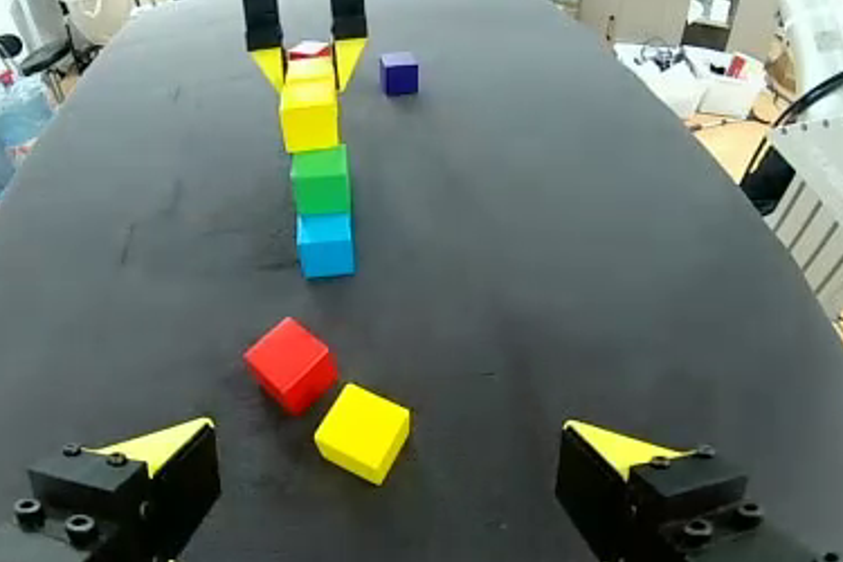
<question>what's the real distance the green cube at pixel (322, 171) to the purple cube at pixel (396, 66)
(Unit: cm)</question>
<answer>approximately 19.3 cm</answer>
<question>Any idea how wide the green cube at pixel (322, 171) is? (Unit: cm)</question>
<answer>approximately 3.0 cm</answer>
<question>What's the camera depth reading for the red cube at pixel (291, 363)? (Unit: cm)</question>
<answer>approximately 21.5 cm</answer>
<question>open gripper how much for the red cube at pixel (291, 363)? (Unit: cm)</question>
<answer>approximately 4.1 cm</answer>
